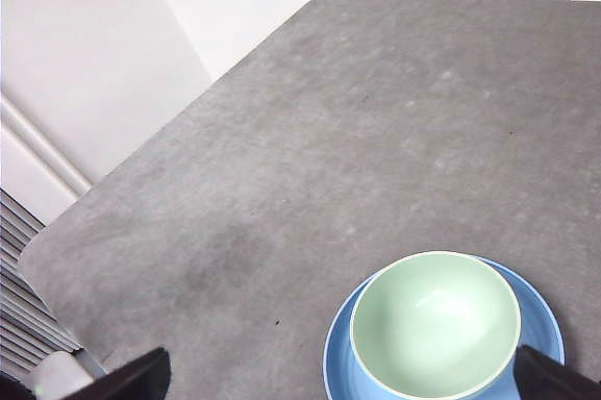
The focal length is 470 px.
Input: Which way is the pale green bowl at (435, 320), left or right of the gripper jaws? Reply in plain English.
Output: The pale green bowl at (435, 320) is positioned to the gripper's right.
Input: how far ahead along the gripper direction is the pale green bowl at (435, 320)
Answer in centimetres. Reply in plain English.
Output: Looking down the gripper's axis, the fingertips are behind the pale green bowl at (435, 320) by 27.2 cm.
